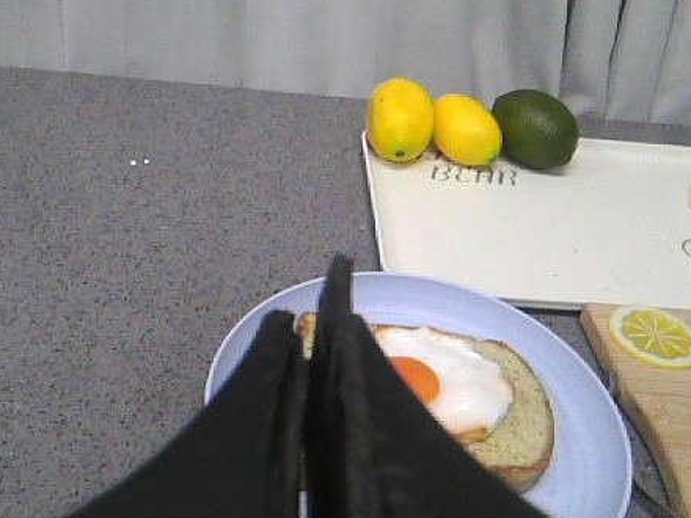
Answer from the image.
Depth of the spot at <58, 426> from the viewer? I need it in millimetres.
approximately 424 mm
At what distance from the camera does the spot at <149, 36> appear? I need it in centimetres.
approximately 77.5 cm
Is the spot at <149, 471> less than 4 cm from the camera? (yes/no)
no
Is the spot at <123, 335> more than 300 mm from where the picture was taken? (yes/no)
yes
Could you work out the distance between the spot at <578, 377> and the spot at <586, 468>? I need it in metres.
approximately 0.056 m
